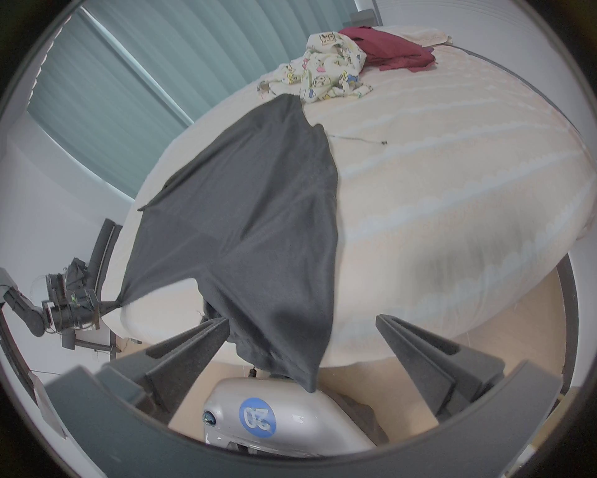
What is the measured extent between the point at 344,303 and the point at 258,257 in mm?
90

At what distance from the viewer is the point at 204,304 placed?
15.0 centimetres

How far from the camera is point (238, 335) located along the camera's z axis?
125mm

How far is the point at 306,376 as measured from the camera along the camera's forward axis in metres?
0.100

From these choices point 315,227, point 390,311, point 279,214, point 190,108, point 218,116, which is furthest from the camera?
point 190,108

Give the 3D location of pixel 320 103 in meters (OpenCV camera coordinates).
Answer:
(0.045, -0.270, 0.262)

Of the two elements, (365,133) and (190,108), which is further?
(190,108)

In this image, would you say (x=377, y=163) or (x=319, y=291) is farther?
(x=377, y=163)

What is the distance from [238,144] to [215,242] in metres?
0.217

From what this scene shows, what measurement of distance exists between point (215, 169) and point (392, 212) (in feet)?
1.051

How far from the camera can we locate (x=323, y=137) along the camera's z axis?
199 mm

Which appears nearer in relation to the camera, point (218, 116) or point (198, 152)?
point (198, 152)

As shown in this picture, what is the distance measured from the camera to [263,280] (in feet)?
0.475

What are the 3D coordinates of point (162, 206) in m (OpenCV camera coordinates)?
(-0.377, -0.092, 0.360)

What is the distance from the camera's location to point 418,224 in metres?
0.116

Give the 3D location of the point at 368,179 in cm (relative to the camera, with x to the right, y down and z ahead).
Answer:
(7.3, -6.2, 15.2)

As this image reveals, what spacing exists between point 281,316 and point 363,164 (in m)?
0.175

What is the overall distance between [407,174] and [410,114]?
12.9cm

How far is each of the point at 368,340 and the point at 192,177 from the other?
44.2 cm

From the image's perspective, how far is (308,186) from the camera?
0.173 metres

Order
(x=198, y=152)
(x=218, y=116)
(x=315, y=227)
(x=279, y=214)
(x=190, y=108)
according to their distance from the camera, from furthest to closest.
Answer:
(x=190, y=108) → (x=218, y=116) → (x=198, y=152) → (x=279, y=214) → (x=315, y=227)

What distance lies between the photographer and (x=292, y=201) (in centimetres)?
17.2

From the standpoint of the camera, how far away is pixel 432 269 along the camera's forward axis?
101 mm
